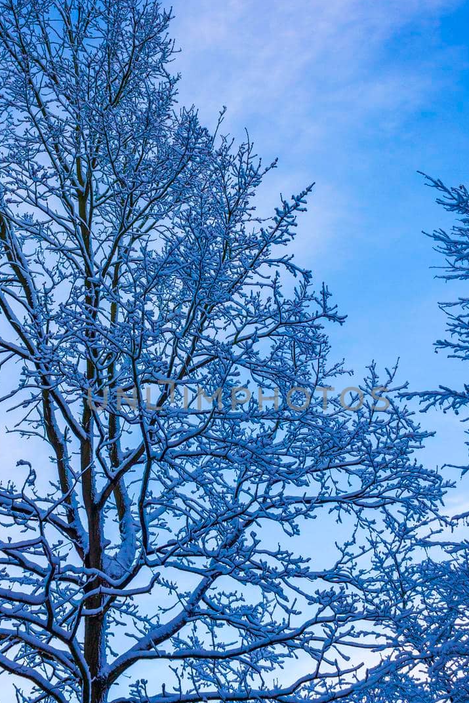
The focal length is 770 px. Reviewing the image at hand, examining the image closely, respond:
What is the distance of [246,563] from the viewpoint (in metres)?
5.96

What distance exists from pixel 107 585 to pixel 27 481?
179 centimetres

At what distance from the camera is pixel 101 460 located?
6234 millimetres

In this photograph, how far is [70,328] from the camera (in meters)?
6.19

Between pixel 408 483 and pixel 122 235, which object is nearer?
pixel 408 483

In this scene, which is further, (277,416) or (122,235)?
(122,235)

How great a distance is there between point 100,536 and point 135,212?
3.59 metres

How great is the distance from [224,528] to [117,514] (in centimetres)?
219

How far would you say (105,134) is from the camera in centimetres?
746

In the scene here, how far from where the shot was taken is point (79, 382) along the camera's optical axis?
19.7 feet

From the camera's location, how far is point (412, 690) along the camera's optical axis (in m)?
5.44

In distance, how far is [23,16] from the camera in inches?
339

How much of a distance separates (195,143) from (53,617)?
459 centimetres

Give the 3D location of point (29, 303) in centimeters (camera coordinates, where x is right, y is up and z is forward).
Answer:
(-212, 49, 801)

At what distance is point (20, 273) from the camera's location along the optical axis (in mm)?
8308

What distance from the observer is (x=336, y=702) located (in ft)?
19.6

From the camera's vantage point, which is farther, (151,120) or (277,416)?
(151,120)

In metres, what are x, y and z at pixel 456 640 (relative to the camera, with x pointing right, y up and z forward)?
(1.49, -1.94, 5.05)

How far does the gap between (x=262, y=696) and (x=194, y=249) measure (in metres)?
3.52

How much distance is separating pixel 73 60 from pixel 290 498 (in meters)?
5.53

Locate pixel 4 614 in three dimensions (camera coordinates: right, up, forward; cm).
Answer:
(-174, -199, 573)
